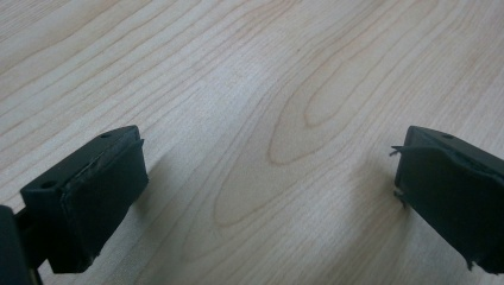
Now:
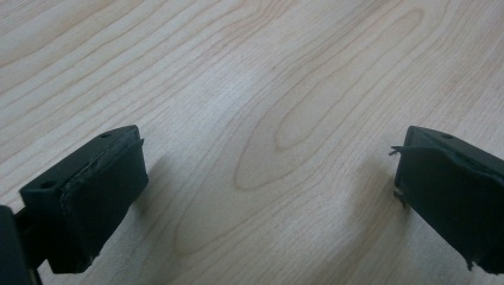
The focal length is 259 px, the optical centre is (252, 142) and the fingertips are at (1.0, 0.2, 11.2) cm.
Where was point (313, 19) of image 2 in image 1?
[333, 3]
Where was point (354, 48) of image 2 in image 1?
[375, 30]
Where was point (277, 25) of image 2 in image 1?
[299, 9]
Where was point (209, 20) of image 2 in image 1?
[233, 6]
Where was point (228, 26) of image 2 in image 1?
[251, 12]
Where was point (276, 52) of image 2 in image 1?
[300, 35]
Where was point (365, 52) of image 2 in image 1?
[385, 34]
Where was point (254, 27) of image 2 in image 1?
[277, 12]
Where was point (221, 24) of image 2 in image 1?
[244, 9]
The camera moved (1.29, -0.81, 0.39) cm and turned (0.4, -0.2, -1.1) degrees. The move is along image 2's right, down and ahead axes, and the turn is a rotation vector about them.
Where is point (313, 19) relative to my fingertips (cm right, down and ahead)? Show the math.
In image 1: (333, 3)
Lens distortion: small
Corrected for the turn = (333, 3) rotated by (-0.4, 0.2, 1.1) degrees = (336, 7)
Parallax in x = 336 - 313 = 23 px
Pixels from centre = 336 - 252 = 84 px
Depth = (focal length * move right - pixels from centre * move ahead) / parallax = (259 * 1.29 - 84 * 0.39) / 23 = (334.11 - 32.76) / 23 = 301.35 / 23 = 13.1 cm
Right of the camera = (x - centre x) * depth / focal length = (313 - 252) * 13.1 / 259 = 3.1 cm
Down from the camera = (y - centre y) * depth / focal length = (19 - 142) * 13.1 / 259 = -6.2 cm
From the fingertips = (right, down, depth) - fingertips = (3.1, -6.2, 13.1) - (1.0, 0.2, 11.2) = (2.1, -6.4, 1.9) cm
Would closing now pinch that exact spot? no
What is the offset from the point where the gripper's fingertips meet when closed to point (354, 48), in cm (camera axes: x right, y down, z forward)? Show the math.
In image 1: (375, 30)
Lens distortion: small
Corrected for the turn = (375, 30) rotated by (-0.4, 0.2, 1.1) degrees = (378, 34)
Parallax in x = 378 - 354 = 24 px
Pixels from centre = 378 - 252 = 126 px
Depth = (focal length * move right - pixels from centre * move ahead) / parallax = (259 * 1.29 - 126 * 0.39) / 24 = (334.11 - 49.14) / 24 = 284.97 / 24 = 11.9 cm
Right of the camera = (x - centre x) * depth / focal length = (354 - 252) * 11.9 / 259 = 4.7 cm
Down from the camera = (y - centre y) * depth / focal length = (48 - 142) * 11.9 / 259 = -4.3 cm
From the fingertips = (right, down, depth) - fingertips = (4.7, -4.3, 11.9) - (1.0, 0.2, 11.2) = (3.7, -4.5, 0.7) cm
Would closing now pinch that exact spot? no
